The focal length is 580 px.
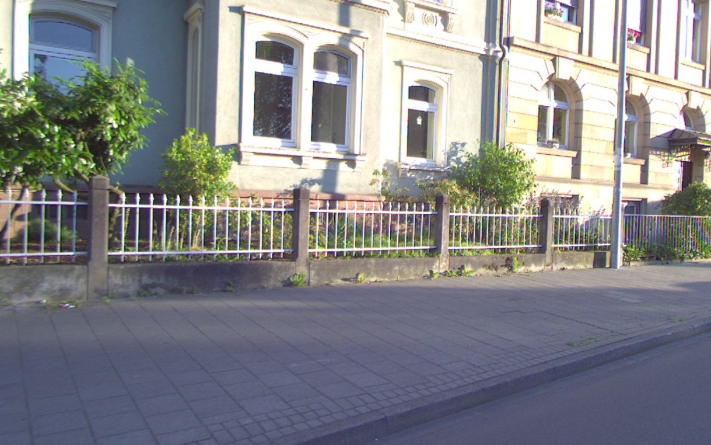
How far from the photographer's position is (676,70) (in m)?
19.3

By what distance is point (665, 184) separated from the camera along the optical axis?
19.2 metres

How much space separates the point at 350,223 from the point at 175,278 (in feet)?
12.7

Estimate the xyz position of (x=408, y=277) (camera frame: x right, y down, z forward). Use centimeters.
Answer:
(84, 84, 913)

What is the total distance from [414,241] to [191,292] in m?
4.07

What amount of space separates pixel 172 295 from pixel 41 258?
1.63 m

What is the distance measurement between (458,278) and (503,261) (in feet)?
5.08

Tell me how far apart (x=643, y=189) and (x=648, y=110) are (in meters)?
2.60

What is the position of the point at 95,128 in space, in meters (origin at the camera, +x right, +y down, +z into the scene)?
(-3.00, -1.05, 6.83)

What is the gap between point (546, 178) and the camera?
16098 millimetres

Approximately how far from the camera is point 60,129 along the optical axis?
658 cm

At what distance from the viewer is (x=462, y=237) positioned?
10.5m

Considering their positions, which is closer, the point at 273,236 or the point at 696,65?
the point at 273,236

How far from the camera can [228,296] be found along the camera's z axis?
712cm

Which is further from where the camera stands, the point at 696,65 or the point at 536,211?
the point at 696,65

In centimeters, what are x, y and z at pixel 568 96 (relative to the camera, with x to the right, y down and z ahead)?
(645, -368, 1714)

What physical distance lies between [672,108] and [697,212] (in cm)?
567

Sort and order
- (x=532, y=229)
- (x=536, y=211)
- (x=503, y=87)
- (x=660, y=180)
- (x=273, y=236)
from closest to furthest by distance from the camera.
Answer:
1. (x=273, y=236)
2. (x=532, y=229)
3. (x=536, y=211)
4. (x=503, y=87)
5. (x=660, y=180)

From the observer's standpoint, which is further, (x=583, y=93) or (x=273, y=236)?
(x=583, y=93)

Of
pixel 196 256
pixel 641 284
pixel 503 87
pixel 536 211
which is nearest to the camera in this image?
pixel 196 256

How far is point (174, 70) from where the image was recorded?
35.7ft

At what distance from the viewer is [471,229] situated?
35.6ft

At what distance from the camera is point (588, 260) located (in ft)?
37.8
